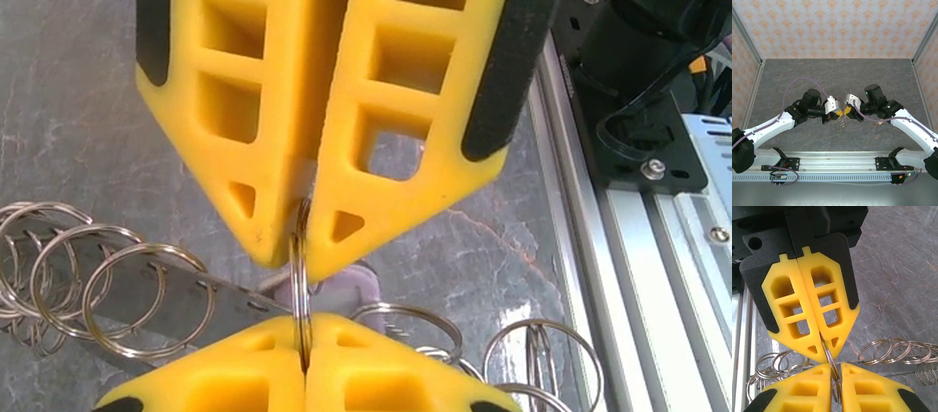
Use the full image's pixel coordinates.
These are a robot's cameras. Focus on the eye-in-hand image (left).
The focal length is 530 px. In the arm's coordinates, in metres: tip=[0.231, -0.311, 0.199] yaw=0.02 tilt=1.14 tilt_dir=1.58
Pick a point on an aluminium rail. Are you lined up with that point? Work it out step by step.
Aluminium rail: pixel (665, 226)
Where the gripper would land if lowered straight down: (304, 341)
Gap right in the image ≈ 0.227 m
Gap up in the image ≈ 0.135 m
Image right, in the arm's axes = (cos(yaw), sin(yaw)) = (cos(0.02), sin(0.02)) = (1.000, 0.020)
Image up, in the arm's axes = (-sin(yaw), cos(yaw)) = (-0.020, 1.000)
Move = gap right × image right + gap up × image up = 0.227 × (1.000, 0.020) + 0.135 × (-0.020, 1.000) = (0.224, 0.140) m
Goal = tip + move = (0.231, -0.311) + (0.224, 0.140) = (0.455, -0.171) m
Length of the move = √(0.224² + 0.140²) = 0.264 m
Lined up (within 0.02 m)? 0.264 ≥ 0.02, so no
